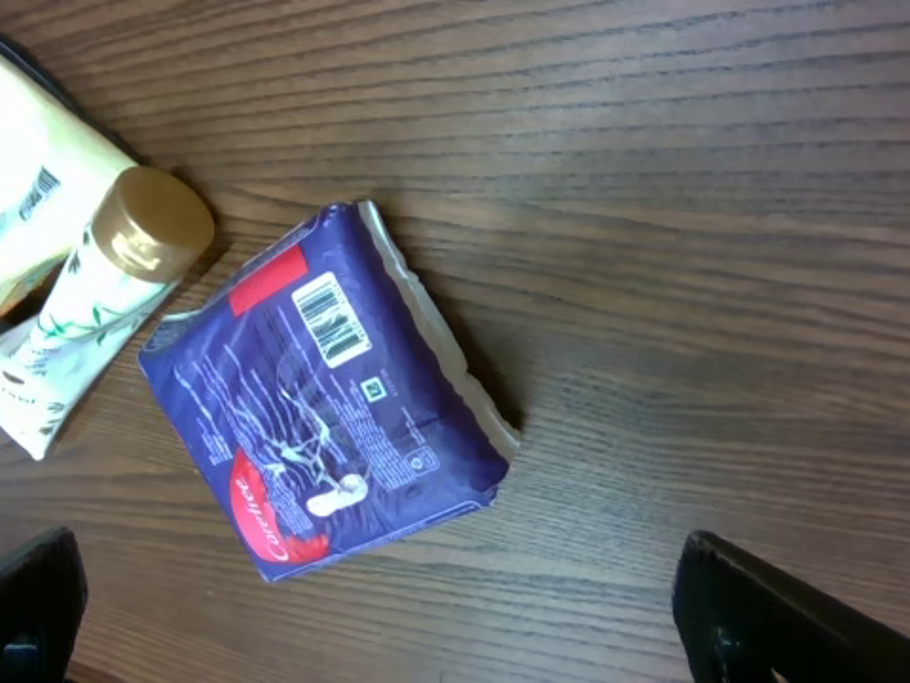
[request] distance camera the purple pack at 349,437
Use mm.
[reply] Looks like 238 mm.
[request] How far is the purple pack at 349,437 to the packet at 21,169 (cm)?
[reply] Best guess: 20.6 cm.
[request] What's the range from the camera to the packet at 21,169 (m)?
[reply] Roughly 0.292 m from the viewpoint.
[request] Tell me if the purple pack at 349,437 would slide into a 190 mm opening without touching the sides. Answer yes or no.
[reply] Yes.
